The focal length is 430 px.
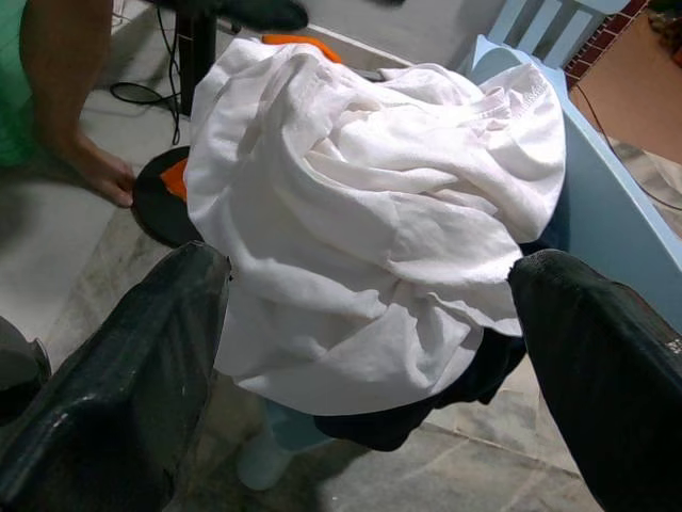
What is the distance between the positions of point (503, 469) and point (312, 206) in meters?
0.894

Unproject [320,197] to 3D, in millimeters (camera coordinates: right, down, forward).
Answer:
(-12, -30, 247)

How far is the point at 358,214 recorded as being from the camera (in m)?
0.247

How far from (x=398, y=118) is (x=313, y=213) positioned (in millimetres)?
121

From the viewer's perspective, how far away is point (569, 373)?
77mm

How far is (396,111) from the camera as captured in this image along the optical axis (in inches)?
13.13

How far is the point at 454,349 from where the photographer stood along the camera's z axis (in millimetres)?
272

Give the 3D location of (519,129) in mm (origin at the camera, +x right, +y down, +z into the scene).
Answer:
(163, -111, 397)

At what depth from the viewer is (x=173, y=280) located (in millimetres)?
76

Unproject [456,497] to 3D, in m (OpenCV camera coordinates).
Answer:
(0.226, 0.483, 0.850)

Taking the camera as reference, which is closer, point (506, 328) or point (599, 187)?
point (506, 328)

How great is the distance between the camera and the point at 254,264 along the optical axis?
0.264 metres

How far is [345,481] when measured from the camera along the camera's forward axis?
80.3 cm

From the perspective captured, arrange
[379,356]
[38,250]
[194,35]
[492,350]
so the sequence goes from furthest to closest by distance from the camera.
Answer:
1. [38,250]
2. [194,35]
3. [492,350]
4. [379,356]

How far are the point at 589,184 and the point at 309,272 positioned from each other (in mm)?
318

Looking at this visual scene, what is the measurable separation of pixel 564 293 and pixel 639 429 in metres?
0.025

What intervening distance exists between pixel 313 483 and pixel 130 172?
0.791 metres

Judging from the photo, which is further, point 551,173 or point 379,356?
point 551,173

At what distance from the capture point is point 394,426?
37.2cm

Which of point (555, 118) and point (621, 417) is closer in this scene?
point (621, 417)

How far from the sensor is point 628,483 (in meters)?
0.065

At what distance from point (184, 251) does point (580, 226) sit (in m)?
0.436

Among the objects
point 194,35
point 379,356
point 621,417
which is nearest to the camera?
point 621,417
